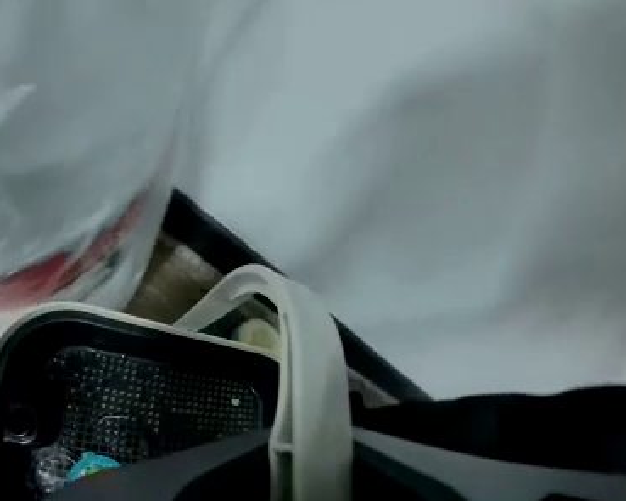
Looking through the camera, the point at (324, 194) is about 29.5 centimetres away.
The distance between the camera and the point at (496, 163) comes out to 22.4 centimetres.
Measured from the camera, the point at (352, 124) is 25.0 centimetres away.
